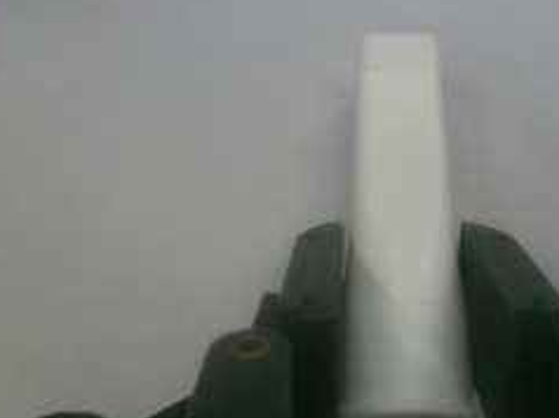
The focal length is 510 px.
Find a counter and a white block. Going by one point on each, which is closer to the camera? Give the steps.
Counter: at (92, 125), depth ≈ 14.0 cm
White block: at (398, 184), depth ≈ 8.5 cm
Depths: 8.5 < 14.0
Closer: white block
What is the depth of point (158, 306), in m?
0.117
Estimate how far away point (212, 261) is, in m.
0.121
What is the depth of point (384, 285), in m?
0.075
